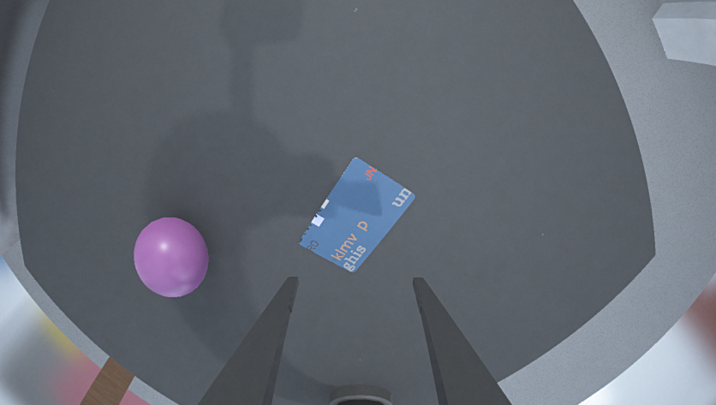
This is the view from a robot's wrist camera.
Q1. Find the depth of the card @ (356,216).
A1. ~21.0 cm

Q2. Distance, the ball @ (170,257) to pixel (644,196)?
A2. ~46.2 cm

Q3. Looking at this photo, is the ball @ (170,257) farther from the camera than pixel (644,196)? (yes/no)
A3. no

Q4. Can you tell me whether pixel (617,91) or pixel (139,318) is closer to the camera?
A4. pixel (617,91)

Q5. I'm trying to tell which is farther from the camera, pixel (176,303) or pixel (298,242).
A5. pixel (176,303)

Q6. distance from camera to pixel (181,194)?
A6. ~20.6 cm

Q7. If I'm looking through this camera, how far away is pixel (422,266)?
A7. ~23.0 cm

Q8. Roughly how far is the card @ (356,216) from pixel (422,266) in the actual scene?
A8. ~7.4 cm

